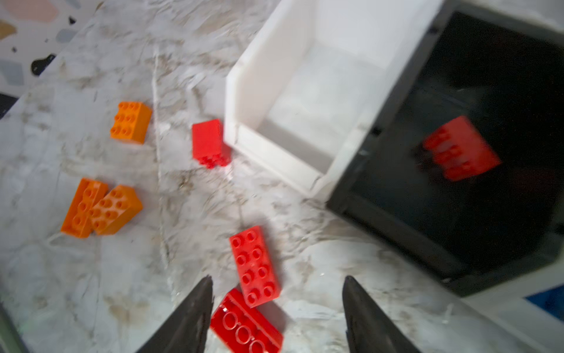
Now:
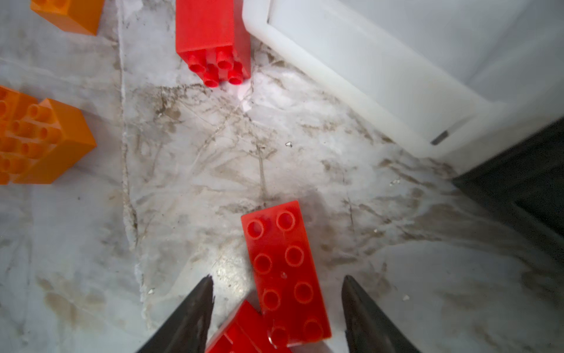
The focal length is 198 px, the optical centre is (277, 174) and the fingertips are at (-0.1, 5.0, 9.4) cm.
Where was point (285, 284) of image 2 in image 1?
[253, 270]
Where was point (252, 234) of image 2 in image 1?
[234, 245]
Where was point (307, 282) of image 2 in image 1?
[264, 266]
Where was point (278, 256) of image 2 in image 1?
[248, 255]
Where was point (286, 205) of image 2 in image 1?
[252, 228]
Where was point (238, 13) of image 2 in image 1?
[222, 138]
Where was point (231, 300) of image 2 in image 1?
[226, 291]
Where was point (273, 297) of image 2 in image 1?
[247, 278]
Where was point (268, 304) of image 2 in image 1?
[244, 282]
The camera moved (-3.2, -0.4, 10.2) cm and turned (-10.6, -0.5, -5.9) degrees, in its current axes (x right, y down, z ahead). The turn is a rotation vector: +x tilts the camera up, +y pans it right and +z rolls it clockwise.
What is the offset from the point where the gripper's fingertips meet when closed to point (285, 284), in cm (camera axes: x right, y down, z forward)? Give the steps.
In image 1: (253, 270)
Lens distortion: small
Without the rotation = (253, 270) rotated by (10.6, 0.5, 5.9) degrees = (249, 225)
Parallax in y = 225 − 284 = -59 px
Pixels from centre = 225 − 174 = 51 px
Depth = (focal length × move down − pixels from centre × move ahead) / parallax = (198 × (-0.4) − 51 × 10.2) / (-59) = (-79.2 − 520.2) / (-59) = -599.4 / (-59) = 10.2 cm
Right of the camera ≈ 0.4 cm
Down from the camera ≈ 5.3 cm
Offset = (right, down, depth) − fingertips = (0.4, 5.3, 10.2) − (-0.1, 5.0, 9.4) = (0.5, 0.3, 0.8) cm
Would closing now pinch that exact spot? maybe
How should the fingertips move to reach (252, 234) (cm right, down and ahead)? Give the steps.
In image 1: (234, 245)
Lens distortion: small
Without the rotation = (234, 245) rotated by (10.6, 0.5, 5.9) degrees = (233, 201)
Parallax in y = 201 − 234 = -33 px
Pixels from centre = 201 − 174 = 27 px
Depth = (focal length × move down − pixels from centre × move ahead) / parallax = (198 × (-0.4) − 27 × 10.2) / (-33) = (-79.2 − 275.4) / (-33) = -354.6 / (-33) = 10.7 cm
Right of the camera ≈ -1.4 cm
Down from the camera ≈ 3.0 cm
Offset = (right, down, depth) − fingertips = (-1.4, 3.0, 10.7) − (-0.1, 5.0, 9.4) = (-1.3, -2.0, 1.3) cm
Would closing now pinch that exact spot? no
